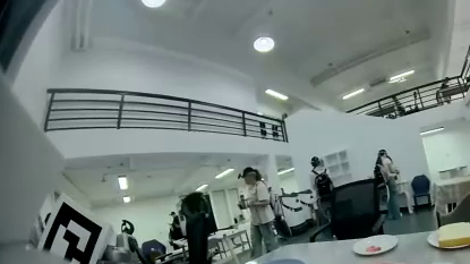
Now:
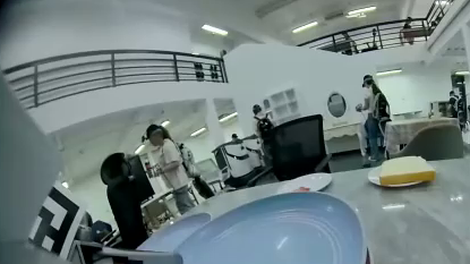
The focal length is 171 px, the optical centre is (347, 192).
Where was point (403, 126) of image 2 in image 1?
[451, 186]
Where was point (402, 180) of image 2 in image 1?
[456, 243]
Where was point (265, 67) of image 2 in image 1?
[321, 130]
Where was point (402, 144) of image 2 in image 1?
[451, 204]
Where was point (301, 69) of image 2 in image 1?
[352, 133]
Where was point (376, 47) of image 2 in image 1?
[418, 108]
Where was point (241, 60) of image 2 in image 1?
[300, 124]
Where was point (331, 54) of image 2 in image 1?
[377, 119]
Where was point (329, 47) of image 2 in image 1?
[375, 112]
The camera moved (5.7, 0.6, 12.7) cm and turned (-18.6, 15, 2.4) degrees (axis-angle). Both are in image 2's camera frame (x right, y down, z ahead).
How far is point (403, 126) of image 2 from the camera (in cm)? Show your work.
In image 1: (451, 186)
Lens distortion: too large to triangulate
Depth by eye ≈ 156.2 cm
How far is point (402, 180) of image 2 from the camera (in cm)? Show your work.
In image 1: (456, 243)
Lens distortion: too large to triangulate
Depth by eye ≈ 32.2 cm
